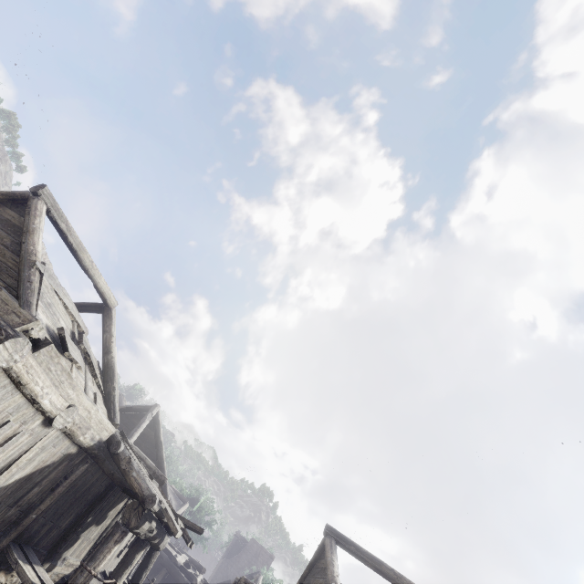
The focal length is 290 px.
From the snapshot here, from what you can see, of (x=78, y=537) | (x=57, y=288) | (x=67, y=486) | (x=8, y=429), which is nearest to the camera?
(x=8, y=429)

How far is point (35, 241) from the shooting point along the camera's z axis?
736cm

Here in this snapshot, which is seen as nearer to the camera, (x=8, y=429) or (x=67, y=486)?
(x=8, y=429)

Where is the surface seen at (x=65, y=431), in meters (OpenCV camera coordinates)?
(-5.58, 3.42, 7.18)

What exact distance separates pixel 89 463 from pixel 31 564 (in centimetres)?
222

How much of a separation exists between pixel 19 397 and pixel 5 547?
432 cm

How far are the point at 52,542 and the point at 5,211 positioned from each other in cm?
957

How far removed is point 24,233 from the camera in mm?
7430

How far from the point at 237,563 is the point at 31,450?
48.2 meters

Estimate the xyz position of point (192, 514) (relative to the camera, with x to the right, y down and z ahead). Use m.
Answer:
(-12.28, 27.30, 35.88)

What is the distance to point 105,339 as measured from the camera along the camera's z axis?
10789 mm

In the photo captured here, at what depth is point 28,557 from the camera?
283 inches

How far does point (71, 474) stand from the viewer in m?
7.94

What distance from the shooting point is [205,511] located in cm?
3788

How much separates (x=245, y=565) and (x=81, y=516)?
44.3 m

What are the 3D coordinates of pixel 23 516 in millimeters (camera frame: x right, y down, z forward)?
(-6590, 5493, 7160)

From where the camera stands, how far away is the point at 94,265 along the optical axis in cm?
1073

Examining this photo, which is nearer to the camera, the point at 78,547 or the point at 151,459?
the point at 78,547

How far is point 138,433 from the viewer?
1534 cm

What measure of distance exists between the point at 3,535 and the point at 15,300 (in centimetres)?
570

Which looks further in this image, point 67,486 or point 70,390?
point 67,486

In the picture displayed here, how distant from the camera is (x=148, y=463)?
11.8 metres

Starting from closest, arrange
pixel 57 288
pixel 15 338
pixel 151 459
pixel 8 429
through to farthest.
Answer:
pixel 15 338 < pixel 8 429 < pixel 57 288 < pixel 151 459
